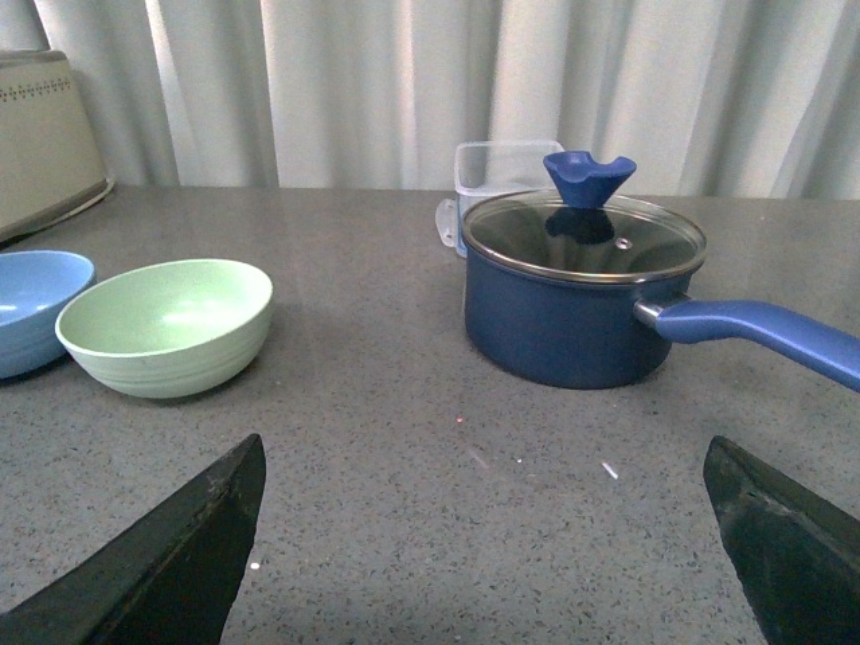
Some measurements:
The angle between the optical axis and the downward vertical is 60 degrees.
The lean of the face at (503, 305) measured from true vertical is 4 degrees.
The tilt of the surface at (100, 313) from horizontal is 67 degrees.
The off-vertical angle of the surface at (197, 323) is 44 degrees.
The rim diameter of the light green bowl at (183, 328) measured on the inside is 127mm.
